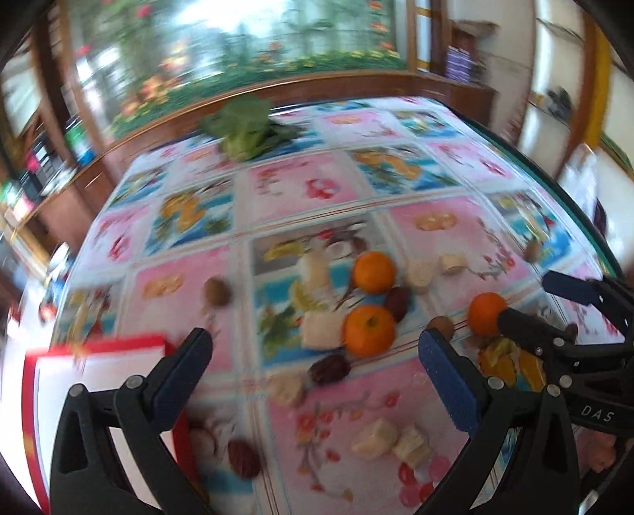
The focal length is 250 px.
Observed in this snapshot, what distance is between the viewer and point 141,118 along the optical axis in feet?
2.765

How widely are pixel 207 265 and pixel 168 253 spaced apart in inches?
2.50

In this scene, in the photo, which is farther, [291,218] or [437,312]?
[291,218]

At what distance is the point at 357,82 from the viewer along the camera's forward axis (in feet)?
3.324

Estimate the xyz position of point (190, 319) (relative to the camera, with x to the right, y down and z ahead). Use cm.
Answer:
(-10.9, 5.3, 18.6)

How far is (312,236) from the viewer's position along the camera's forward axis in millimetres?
232

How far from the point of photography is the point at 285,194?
0.914ft

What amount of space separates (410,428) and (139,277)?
0.291 m

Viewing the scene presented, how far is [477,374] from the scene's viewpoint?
0.211 ft

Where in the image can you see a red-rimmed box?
[98,365]

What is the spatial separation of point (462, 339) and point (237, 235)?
227 mm

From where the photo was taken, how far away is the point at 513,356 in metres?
0.135

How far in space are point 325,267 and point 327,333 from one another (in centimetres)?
7.1

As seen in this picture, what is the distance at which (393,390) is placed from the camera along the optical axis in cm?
13.9

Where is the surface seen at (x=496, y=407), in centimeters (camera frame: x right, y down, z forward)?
(5.4, 4.4, 4.8)

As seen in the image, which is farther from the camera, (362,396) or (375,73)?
(375,73)

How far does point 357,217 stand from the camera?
24.2 cm

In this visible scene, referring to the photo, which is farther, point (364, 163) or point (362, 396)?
point (364, 163)
